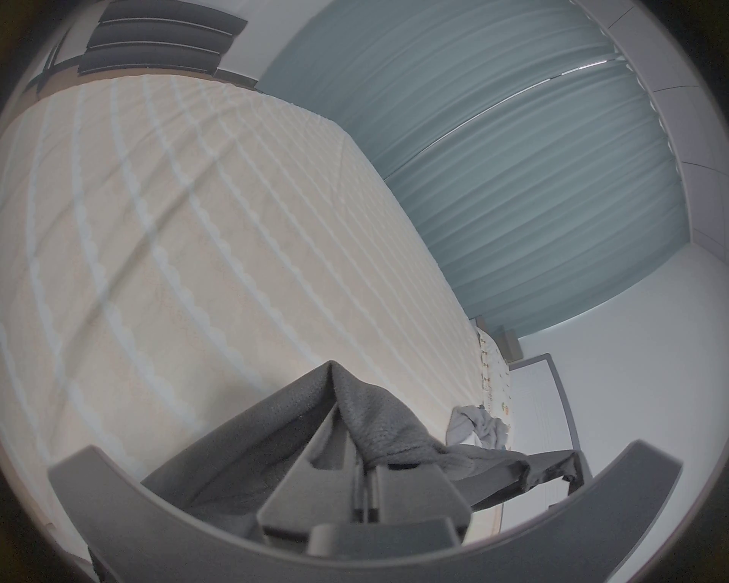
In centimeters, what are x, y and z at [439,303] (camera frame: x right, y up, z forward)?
(33.2, -5.3, 82.1)

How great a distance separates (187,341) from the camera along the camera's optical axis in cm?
15.1

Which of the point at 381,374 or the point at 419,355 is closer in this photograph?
the point at 381,374

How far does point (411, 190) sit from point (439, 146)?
361 mm

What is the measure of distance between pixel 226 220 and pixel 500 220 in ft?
4.870

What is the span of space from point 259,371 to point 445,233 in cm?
142.0

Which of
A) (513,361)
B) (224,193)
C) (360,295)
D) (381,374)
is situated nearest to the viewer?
(224,193)

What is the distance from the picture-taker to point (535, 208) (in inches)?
38.89

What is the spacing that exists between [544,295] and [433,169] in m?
1.284

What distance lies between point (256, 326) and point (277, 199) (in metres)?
0.241

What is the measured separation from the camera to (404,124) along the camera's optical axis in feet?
3.489

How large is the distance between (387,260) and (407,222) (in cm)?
51.8

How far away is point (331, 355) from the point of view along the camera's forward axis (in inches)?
11.23

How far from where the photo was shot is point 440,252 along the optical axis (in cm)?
139.8

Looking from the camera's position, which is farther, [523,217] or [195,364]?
[523,217]

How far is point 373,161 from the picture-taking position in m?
1.254

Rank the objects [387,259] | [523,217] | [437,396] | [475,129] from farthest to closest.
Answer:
1. [523,217]
2. [475,129]
3. [387,259]
4. [437,396]

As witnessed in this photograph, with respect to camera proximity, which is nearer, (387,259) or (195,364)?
(195,364)

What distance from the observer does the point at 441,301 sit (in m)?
0.855

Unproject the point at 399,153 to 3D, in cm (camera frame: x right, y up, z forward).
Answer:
(24.5, 94.0, 116.8)

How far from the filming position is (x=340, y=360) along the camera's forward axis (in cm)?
29.5

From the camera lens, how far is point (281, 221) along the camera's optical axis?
1.037 feet

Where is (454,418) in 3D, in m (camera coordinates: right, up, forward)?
(0.264, -0.367, 0.478)
